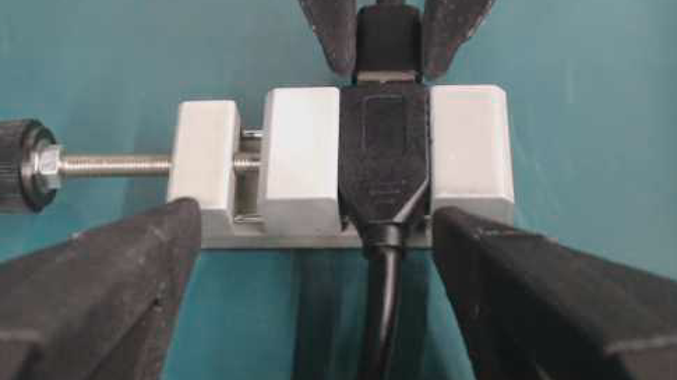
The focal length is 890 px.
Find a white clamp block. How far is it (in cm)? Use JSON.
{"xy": [208, 125], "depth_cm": 17.4}
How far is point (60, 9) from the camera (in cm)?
22.0
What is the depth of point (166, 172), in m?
0.174
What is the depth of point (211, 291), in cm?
17.7
